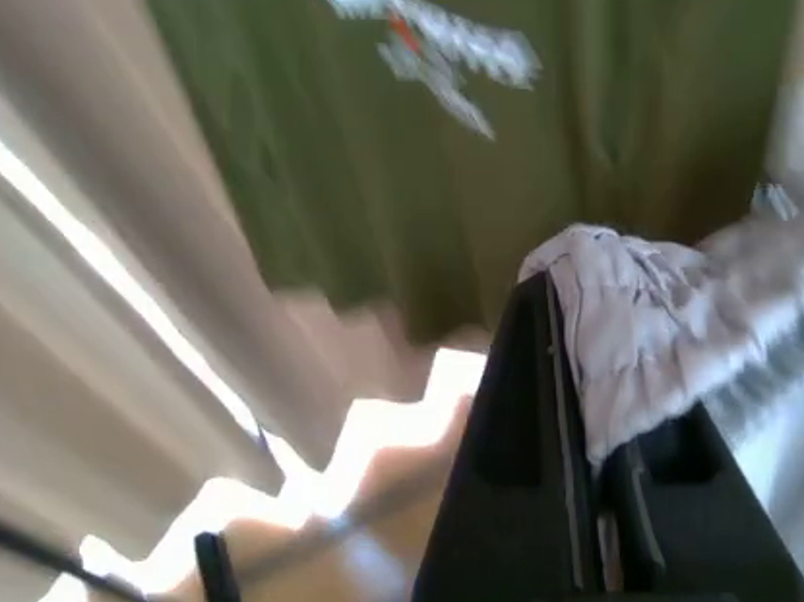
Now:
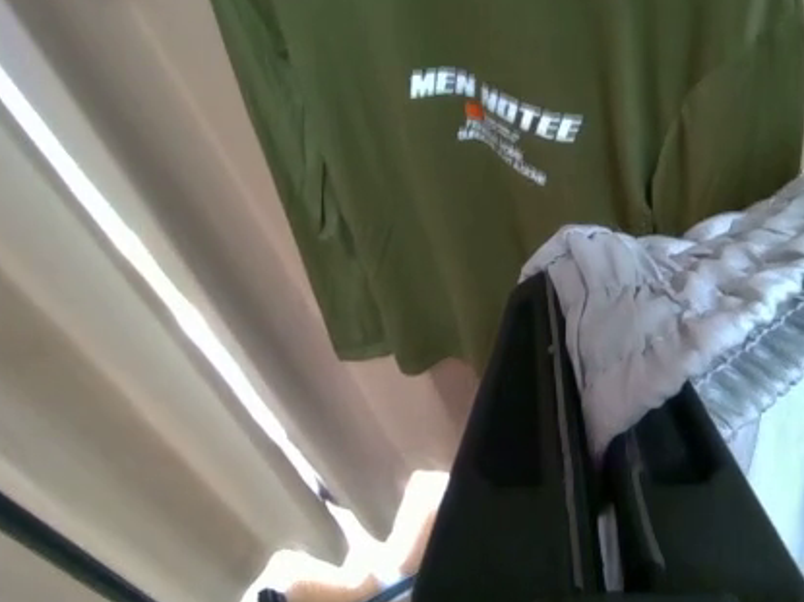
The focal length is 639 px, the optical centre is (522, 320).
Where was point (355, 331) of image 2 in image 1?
[281, 258]
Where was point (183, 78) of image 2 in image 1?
out of view
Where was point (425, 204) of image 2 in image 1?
[357, 132]
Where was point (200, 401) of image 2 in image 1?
[111, 335]
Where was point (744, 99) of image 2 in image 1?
[726, 39]
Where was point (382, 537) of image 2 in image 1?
[320, 467]
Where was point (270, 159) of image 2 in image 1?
[175, 67]
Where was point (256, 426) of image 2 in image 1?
[177, 361]
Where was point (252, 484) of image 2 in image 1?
[177, 419]
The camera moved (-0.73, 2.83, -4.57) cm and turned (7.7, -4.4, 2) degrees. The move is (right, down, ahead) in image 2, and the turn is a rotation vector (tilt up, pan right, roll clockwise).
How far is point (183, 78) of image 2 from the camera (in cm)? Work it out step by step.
In image 1: out of view, so can't triangulate
Estimated depth ≈ 58.0 cm
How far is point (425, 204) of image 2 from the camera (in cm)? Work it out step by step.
In image 1: (357, 132)
Lens distortion: small
Without the rotation = (357, 132) rotated by (-7.7, 4.4, -2) degrees = (408, 229)
Parallax in y = 229 - 204 = 25 px
Pixels from centre = 229 - 320 = -91 px
Depth = (focal length * move down - pixels from centre * move ahead) / parallax = (639 * 2.83 - (-91) * (-4.57)) / 25 = (1808.37 - 415.87) / 25 = 1392.5 / 25 = 55.7 cm
